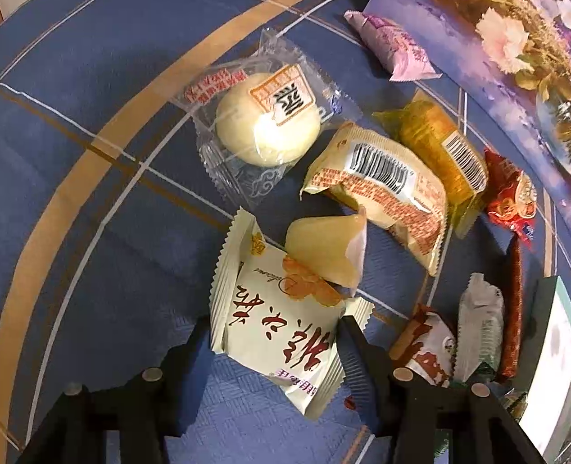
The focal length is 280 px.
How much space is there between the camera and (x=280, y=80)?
124 mm

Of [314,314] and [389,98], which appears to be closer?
[314,314]

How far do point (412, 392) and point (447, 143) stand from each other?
0.164m

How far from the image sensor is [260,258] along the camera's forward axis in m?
0.121

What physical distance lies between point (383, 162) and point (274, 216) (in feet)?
0.219

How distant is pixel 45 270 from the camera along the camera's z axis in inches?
4.46

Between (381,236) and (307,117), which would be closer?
(307,117)

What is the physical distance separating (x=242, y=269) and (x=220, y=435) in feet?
0.310

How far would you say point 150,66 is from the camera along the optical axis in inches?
6.41

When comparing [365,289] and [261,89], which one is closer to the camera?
[261,89]

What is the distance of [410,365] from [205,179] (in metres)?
0.157

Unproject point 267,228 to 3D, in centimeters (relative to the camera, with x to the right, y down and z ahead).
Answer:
(-1.0, -0.2, 15.3)

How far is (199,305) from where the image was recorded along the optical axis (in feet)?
0.437

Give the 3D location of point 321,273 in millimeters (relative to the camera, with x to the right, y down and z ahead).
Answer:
(16, 19, 125)

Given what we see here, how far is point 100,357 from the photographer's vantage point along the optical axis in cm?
11.1

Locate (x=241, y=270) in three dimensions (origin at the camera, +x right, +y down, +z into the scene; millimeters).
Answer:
(-19, 17, 118)

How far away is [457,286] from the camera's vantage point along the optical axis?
0.179m

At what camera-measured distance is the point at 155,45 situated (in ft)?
0.556

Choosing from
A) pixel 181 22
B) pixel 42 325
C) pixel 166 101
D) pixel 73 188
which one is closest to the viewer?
pixel 42 325

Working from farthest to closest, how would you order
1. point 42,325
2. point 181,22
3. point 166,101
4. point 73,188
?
point 181,22 > point 166,101 > point 73,188 > point 42,325

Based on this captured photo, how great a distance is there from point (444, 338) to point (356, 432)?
7.9cm

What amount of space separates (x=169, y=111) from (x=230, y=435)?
0.652ft

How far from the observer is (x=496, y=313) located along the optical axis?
0.442ft
